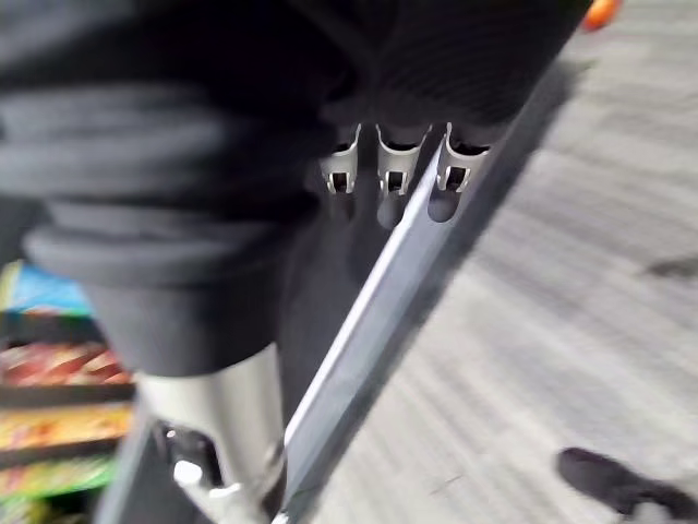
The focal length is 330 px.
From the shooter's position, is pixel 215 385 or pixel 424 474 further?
pixel 424 474

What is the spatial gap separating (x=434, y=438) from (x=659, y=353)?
40.4 cm

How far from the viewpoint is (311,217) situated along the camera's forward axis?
71 mm

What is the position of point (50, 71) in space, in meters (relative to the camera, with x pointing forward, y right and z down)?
(0.046, -0.042, -0.029)

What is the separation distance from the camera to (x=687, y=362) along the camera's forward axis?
433mm

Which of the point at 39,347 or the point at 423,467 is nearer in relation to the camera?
the point at 39,347

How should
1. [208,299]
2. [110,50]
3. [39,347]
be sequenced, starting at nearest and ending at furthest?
[110,50]
[208,299]
[39,347]

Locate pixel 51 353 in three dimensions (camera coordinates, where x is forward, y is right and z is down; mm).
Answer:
(415, -365, 99)

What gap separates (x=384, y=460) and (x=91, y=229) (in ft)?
2.735

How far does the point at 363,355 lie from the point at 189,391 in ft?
2.251

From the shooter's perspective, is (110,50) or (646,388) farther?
(646,388)

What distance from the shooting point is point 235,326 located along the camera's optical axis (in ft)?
0.276

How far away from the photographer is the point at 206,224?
6.0 centimetres

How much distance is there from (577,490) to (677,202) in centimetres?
44.9

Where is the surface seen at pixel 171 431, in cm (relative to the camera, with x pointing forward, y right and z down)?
(9.7, -5.0, 4.6)

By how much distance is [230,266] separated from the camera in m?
0.064

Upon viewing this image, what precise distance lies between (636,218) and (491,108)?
1.895 ft

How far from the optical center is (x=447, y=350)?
67.7 cm

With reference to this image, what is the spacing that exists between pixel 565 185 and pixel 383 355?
1.640ft

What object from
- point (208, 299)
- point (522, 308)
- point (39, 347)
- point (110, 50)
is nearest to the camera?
point (110, 50)

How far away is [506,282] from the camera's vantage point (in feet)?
2.001

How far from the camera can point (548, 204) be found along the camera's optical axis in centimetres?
57.5

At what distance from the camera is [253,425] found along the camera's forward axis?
0.099m
